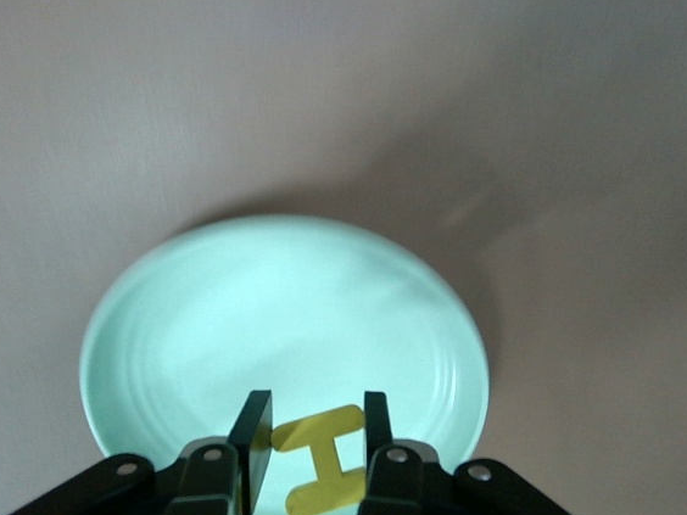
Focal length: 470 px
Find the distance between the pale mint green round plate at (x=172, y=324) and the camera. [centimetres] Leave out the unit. 24.0
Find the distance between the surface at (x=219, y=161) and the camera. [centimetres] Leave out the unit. 21.3
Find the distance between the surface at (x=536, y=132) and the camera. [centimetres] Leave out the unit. 21.1
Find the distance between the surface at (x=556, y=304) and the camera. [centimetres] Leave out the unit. 24.6
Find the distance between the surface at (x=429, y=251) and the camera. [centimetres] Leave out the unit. 23.3
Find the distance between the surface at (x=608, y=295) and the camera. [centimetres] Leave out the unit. 24.4
